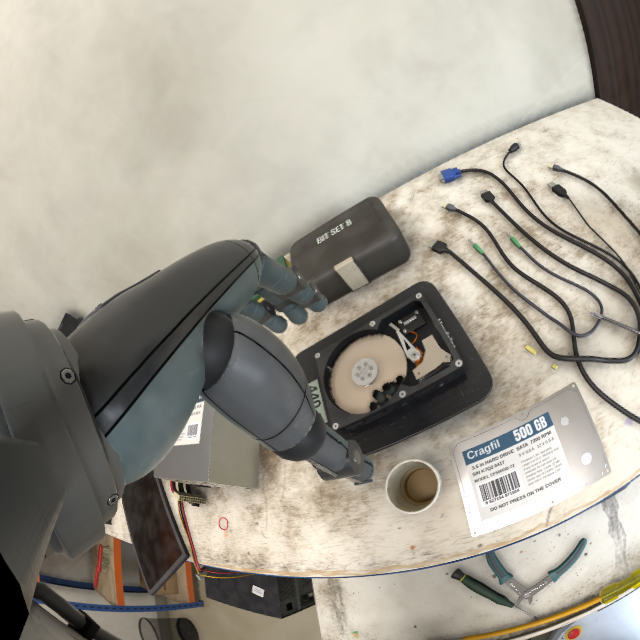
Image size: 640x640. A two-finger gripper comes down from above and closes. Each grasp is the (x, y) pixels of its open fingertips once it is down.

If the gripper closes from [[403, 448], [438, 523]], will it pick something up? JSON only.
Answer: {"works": true}

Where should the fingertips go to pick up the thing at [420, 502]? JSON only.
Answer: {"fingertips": [[418, 449], [422, 521]]}

